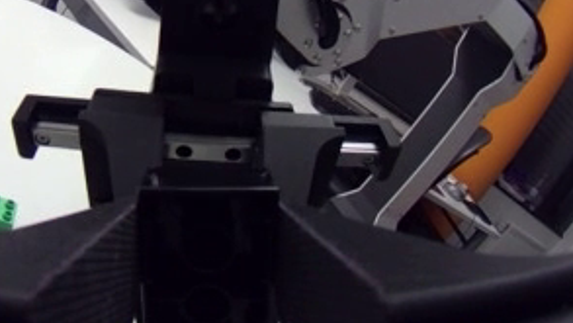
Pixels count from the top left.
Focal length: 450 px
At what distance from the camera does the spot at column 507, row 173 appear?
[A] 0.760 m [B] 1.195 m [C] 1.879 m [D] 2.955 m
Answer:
[D]
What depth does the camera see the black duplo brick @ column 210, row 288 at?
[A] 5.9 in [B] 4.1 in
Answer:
[B]
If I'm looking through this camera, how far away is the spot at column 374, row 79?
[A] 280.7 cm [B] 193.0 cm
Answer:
[B]
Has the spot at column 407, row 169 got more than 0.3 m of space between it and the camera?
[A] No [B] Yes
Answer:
[B]
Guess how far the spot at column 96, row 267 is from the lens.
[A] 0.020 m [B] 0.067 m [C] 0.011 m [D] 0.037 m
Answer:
[B]
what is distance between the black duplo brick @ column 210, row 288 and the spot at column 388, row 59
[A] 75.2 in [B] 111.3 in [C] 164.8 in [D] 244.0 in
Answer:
[A]
